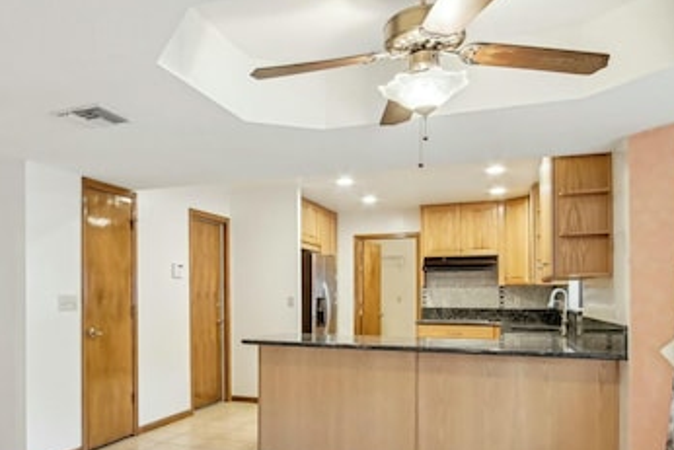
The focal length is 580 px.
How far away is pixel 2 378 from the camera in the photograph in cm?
362

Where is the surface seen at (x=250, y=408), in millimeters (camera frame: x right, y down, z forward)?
(-927, 1961, 5965)

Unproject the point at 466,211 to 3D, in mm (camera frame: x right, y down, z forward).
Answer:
(1497, -123, 7472)

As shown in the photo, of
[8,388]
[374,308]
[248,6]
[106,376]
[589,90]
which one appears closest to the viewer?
[248,6]

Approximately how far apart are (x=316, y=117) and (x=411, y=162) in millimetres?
1171

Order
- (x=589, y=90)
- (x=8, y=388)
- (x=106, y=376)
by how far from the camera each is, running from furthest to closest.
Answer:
1. (x=106, y=376)
2. (x=8, y=388)
3. (x=589, y=90)

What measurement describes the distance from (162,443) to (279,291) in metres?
2.25

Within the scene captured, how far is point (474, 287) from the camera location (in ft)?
24.8

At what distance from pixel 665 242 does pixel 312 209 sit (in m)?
4.19

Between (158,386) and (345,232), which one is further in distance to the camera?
(345,232)

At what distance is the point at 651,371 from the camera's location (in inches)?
133

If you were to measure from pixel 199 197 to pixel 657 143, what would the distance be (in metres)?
3.87

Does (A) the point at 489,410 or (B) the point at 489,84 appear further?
(A) the point at 489,410

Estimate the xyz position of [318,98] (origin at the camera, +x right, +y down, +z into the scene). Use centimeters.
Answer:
(-12, -67, 330)

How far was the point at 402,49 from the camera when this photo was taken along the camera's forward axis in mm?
2254

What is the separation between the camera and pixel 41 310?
3750mm

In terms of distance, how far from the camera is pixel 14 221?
145 inches

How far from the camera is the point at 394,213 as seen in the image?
802 centimetres

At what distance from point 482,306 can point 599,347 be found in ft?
12.0

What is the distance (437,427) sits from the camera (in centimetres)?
396

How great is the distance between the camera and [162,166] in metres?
4.03

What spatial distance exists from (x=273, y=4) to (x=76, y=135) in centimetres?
149

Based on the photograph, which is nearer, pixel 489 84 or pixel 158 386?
pixel 489 84
